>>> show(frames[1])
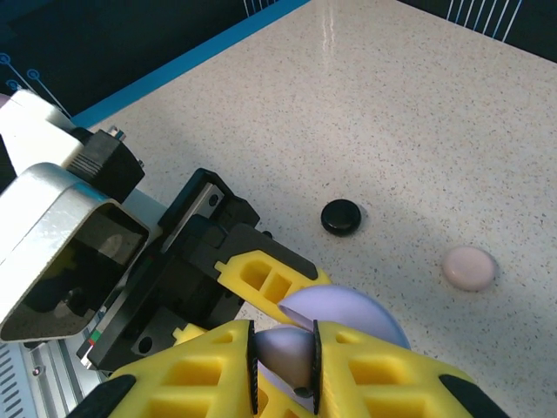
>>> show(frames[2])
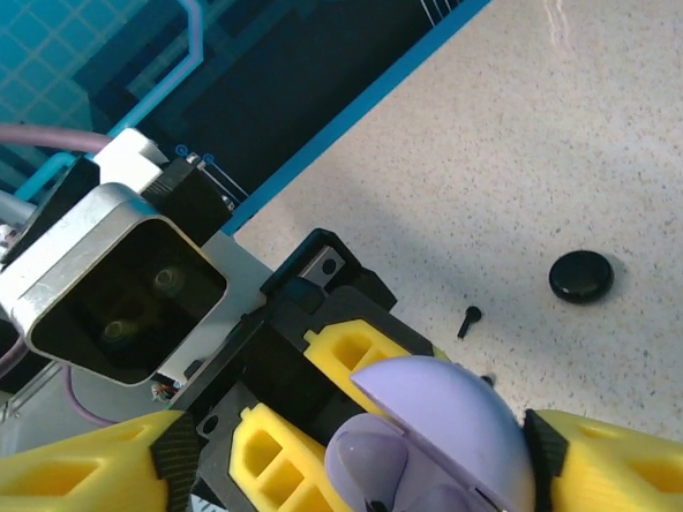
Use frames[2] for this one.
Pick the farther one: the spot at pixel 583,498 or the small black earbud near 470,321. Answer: small black earbud near 470,321
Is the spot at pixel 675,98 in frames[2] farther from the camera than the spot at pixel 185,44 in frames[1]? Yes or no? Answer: no
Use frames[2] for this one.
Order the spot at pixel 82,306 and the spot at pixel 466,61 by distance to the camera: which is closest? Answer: spot at pixel 82,306
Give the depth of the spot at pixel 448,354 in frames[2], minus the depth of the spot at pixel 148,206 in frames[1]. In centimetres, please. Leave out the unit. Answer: 26.3
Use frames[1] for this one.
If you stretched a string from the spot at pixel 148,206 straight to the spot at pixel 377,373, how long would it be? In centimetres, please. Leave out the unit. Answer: 11.6
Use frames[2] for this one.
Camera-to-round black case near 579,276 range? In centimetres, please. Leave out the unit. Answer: 36.5
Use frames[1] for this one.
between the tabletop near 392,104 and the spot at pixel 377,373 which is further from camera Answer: tabletop near 392,104
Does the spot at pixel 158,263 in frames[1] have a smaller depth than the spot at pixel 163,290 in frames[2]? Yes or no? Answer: no
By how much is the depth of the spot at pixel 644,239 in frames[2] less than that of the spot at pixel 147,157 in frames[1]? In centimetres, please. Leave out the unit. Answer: 17.9
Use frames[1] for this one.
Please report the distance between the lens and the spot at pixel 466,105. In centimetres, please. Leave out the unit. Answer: 50.1
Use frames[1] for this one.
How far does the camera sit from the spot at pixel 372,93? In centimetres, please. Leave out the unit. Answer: 54.7
